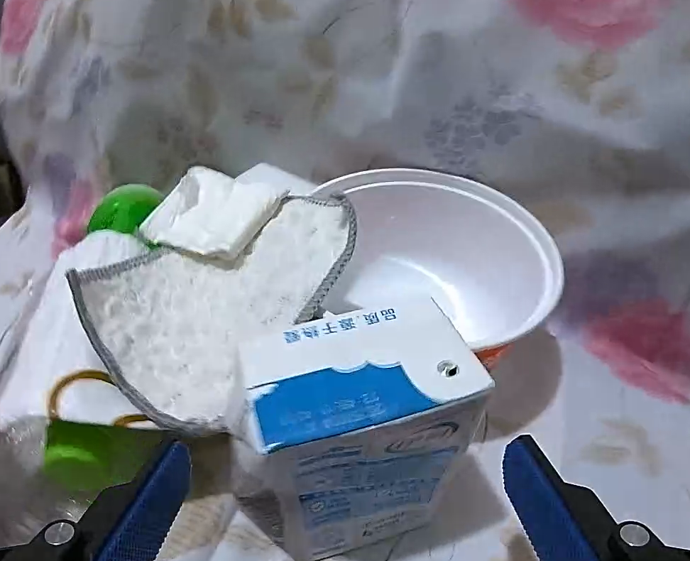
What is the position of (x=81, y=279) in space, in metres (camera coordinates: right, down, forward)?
(-0.117, -0.003, 0.170)

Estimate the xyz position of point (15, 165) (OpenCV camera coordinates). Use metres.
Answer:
(-0.411, -0.157, 0.423)

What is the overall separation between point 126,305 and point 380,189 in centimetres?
16.8

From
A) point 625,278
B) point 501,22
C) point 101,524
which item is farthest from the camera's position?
point 625,278

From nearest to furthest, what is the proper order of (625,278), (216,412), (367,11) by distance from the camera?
(216,412)
(367,11)
(625,278)

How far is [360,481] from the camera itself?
0.397 ft

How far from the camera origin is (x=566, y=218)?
9.68 inches

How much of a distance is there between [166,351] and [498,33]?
23.4 cm

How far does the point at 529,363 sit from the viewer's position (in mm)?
256

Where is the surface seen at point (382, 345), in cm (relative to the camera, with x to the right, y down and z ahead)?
(1.1, 1.8, 12.1)

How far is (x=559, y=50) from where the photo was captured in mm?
196

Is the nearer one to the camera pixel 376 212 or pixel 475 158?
pixel 475 158

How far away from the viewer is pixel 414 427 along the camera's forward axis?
10.9 cm

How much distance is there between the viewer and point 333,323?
12.7 cm

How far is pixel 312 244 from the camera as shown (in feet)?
0.657

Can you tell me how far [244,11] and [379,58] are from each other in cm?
9.3

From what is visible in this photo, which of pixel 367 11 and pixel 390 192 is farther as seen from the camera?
pixel 390 192

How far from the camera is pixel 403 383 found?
0.111m

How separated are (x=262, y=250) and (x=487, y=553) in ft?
0.583

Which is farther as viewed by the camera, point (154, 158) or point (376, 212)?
point (154, 158)

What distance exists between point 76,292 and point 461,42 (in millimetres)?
233

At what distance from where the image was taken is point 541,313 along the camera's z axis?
18.5 cm

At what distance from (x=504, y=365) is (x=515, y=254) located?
0.225 feet
